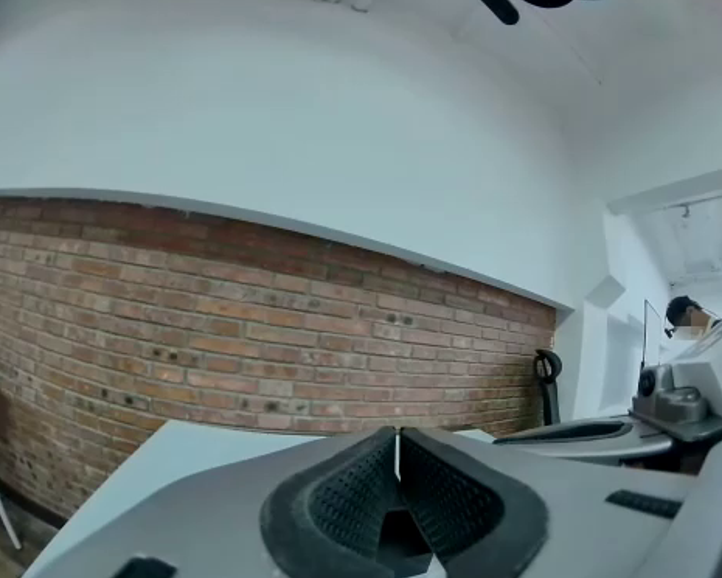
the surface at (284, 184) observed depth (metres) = 0.671
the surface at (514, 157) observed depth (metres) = 1.023
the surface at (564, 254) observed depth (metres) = 1.073
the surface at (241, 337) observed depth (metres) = 0.704
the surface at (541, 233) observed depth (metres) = 1.011
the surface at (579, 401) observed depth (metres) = 0.926
